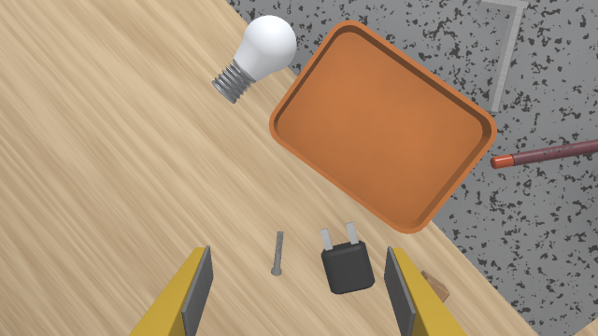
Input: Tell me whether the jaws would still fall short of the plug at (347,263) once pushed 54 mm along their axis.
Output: Yep.
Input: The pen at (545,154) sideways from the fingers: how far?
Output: It comes to 188 mm to the right.
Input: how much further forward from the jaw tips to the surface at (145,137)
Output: Around 183 mm forward.
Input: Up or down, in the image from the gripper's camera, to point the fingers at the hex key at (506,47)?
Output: Nudge it up.
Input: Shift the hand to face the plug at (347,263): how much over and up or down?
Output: 38 mm to the right and 88 mm down in the gripper's own frame.
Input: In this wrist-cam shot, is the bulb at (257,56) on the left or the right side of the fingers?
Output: It's left for the bulb at (257,56).
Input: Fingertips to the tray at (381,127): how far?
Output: 172 mm.
